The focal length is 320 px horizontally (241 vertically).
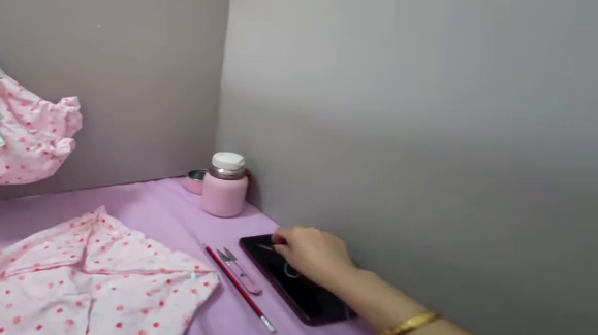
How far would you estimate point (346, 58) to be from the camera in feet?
1.875

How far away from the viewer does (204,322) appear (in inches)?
15.69

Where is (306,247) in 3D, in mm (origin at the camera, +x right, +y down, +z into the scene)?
(4, 129, 457)

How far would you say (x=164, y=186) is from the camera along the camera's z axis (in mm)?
671

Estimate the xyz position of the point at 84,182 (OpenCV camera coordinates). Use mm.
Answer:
(-420, 54, 578)

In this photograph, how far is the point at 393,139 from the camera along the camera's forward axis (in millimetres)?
591

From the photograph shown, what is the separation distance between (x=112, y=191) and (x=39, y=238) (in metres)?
0.213

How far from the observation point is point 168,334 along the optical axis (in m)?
0.361

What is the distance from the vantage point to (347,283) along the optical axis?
1.370ft

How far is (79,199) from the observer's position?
0.557m

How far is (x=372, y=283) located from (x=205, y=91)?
1.595 feet

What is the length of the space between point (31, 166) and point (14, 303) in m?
0.229

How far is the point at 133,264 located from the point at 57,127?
30.5 centimetres

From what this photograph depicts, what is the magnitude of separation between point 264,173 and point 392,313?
0.340m

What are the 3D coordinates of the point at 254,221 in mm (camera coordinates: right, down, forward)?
(-78, 133, 635)

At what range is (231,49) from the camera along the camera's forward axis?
61.2 centimetres

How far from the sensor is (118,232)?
18.98 inches
